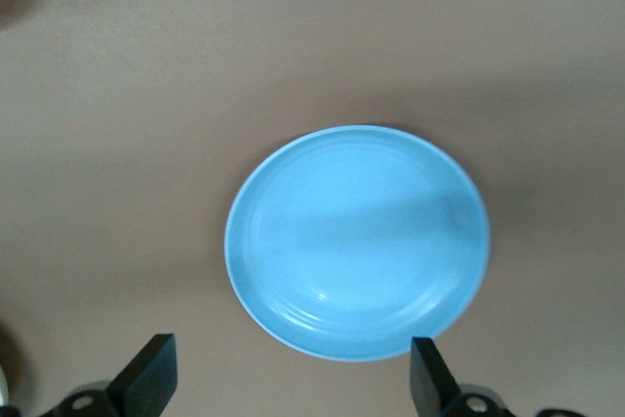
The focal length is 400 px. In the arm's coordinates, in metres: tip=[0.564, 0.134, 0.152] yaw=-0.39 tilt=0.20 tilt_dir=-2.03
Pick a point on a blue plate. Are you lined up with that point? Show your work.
Blue plate: pixel (356, 235)
Where the gripper would land: (309, 216)
Gap right in the image ≈ 0.037 m
Gap up in the image ≈ -0.017 m
Image right, in the arm's axes = (cos(yaw), sin(yaw)) = (cos(-0.39), sin(-0.39)) = (0.925, -0.380)
Image up, in the arm's axes = (-sin(yaw), cos(yaw)) = (0.380, 0.925)
Move = gap right × image right + gap up × image up = 0.037 × (0.925, -0.380) + (-0.017) × (0.380, 0.925) = (0.028, -0.030) m
Goal = tip + move = (0.564, 0.134) + (0.028, -0.030) = (0.592, 0.104) m
Distance to move = √(0.028² + (-0.030)²) = 0.041 m
Lined up (within 0.02 m)? 0.041 ≥ 0.02, so no
